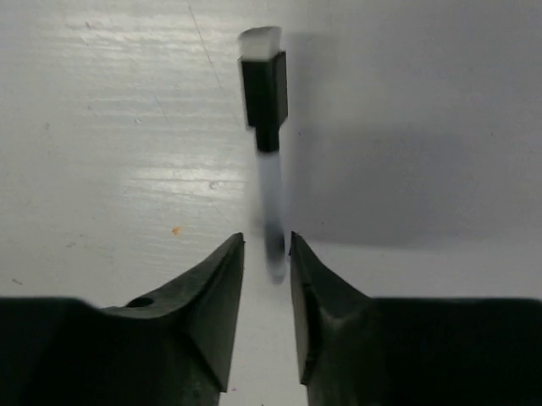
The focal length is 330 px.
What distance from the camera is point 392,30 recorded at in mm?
123

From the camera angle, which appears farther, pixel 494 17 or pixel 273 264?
pixel 273 264

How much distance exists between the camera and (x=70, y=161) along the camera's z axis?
0.155m

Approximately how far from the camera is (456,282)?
16.8 cm

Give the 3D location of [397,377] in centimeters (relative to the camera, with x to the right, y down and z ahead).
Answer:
(1.1, 1.6, 2.9)

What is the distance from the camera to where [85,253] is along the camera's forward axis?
0.583 ft

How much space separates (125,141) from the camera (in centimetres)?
14.9

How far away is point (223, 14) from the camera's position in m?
0.125

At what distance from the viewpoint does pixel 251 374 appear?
0.682 feet

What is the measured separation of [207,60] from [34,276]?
0.158 metres

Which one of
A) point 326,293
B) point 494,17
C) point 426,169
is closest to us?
point 326,293

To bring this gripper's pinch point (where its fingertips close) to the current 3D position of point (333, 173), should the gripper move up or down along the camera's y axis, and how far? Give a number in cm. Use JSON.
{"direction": "up", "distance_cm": 3.1}

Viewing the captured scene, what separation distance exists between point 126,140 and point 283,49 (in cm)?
8.0

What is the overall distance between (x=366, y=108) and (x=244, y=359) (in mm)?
161

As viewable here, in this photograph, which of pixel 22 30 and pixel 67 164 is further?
pixel 67 164

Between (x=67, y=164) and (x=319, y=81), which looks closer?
(x=319, y=81)

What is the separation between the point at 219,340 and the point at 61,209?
4.86 inches

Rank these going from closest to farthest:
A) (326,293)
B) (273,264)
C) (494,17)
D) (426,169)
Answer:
(326,293), (494,17), (426,169), (273,264)

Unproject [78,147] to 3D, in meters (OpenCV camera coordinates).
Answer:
(-0.092, -0.025, 0.152)

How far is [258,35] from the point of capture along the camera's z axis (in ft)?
0.343

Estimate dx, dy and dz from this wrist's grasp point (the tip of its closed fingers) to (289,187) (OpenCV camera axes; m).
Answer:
(0.011, -0.025, 0.003)

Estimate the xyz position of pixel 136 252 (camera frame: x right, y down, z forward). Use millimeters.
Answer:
(-74, 27, 175)

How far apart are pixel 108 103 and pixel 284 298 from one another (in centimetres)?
12.7

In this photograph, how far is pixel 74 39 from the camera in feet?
0.435

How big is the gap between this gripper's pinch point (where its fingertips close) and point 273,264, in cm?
2.6

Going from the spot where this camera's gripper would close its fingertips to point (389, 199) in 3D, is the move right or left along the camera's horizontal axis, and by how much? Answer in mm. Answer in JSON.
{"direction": "right", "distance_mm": 56}

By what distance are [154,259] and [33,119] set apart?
0.085 meters
